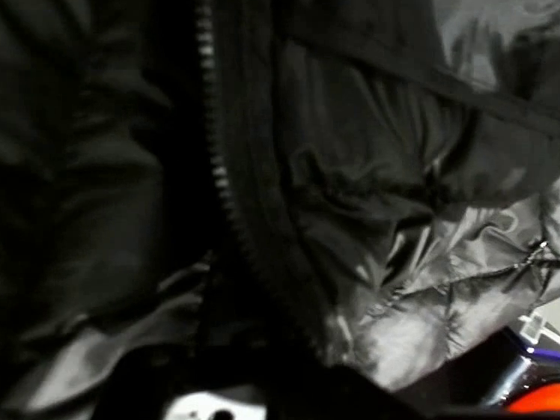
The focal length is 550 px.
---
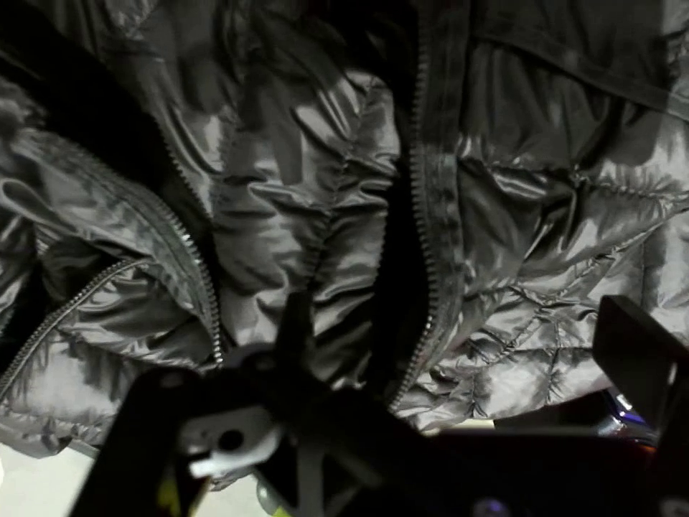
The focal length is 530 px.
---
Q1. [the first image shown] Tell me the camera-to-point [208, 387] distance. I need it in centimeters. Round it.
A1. It's roughly 11cm from the lens.

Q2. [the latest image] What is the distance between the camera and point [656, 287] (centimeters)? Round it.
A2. That's 32cm.

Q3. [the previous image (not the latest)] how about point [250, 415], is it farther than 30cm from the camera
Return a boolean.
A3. false

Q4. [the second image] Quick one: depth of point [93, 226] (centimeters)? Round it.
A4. Maybe 21cm.

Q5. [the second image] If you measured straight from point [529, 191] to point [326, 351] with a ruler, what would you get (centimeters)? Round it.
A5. Just about 12cm.

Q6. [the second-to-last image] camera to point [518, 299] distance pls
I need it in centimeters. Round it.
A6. About 29cm from the camera.

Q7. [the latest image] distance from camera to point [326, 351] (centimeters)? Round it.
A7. 26cm from the camera.

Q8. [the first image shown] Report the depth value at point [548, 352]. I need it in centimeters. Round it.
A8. It's about 33cm away.

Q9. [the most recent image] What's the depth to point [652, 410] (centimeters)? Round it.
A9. Depth: 13cm.

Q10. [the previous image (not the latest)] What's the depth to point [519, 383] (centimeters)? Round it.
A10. Estimated at 32cm.

